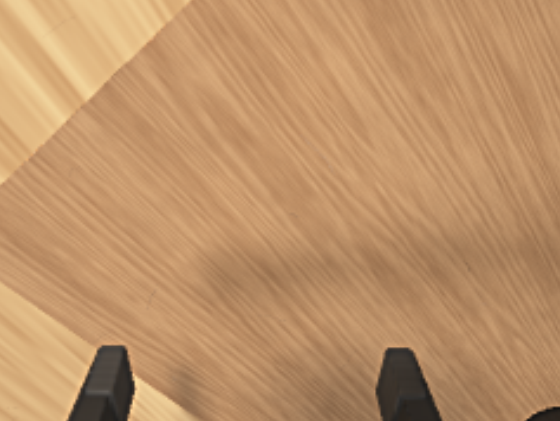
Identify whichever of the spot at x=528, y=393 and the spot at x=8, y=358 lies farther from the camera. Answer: the spot at x=528, y=393
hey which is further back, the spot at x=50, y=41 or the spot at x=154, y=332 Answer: the spot at x=154, y=332
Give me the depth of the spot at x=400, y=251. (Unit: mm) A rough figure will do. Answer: ~189 millimetres
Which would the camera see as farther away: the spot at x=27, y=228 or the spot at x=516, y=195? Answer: the spot at x=516, y=195
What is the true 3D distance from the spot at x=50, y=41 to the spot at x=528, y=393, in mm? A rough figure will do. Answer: ~257 millimetres
